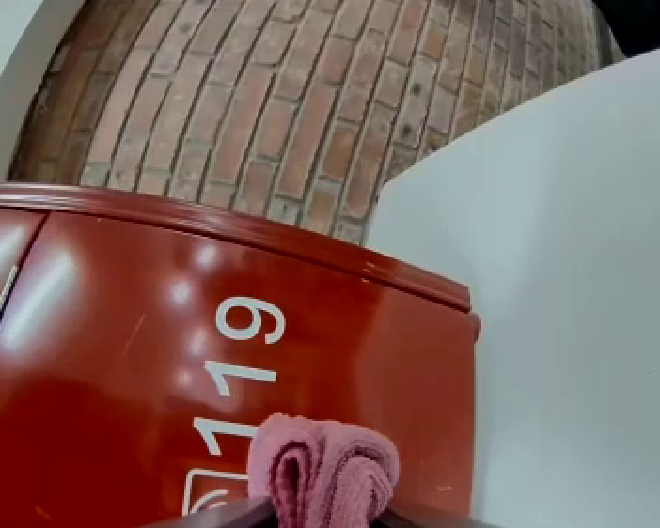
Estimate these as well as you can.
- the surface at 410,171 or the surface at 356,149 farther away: The surface at 356,149
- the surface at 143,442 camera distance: 94 mm
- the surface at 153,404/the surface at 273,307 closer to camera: The surface at 153,404
